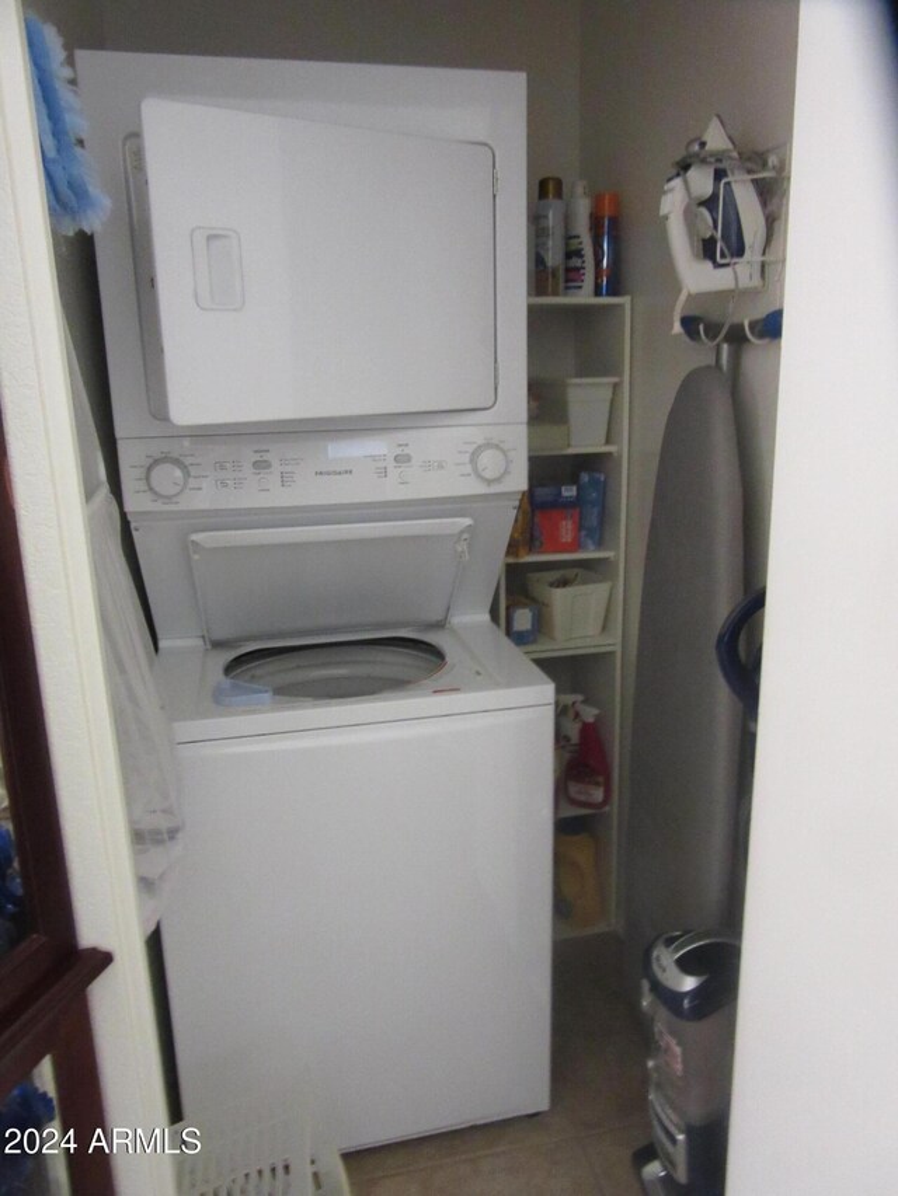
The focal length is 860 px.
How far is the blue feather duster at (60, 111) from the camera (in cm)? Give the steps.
Edges: (34, 15), (71, 236)
Real size ≈ 27.7 cm
Apparent size = sqrt((71 - 34)^2 + (236 - 15)^2) = 224 px
Distance = focal length * real size / apparent size = 860 * 27.7 / 224 = 106.3 cm
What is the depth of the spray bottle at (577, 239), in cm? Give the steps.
Edges: (579, 180), (579, 297)
Real size ≈ 33.7 cm
Apparent size = 297 - 180 = 117 px
Distance = focal length * real size / apparent size = 860 * 33.7 / 117 = 247.7 cm
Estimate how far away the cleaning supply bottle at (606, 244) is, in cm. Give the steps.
Edges: (605, 192), (607, 297)
Real size ≈ 30.6 cm
Apparent size = sqrt((607 - 605)^2 + (297 - 192)^2) = 105 px
Distance = focal length * real size / apparent size = 860 * 30.6 / 105 = 250.6 cm
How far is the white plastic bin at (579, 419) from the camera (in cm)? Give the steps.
Edges: (528, 413), (612, 413)
Real size ≈ 24.8 cm
Apparent size = 612 - 528 = 84 px
Distance = focal length * real size / apparent size = 860 * 24.8 / 84 = 253.9 cm
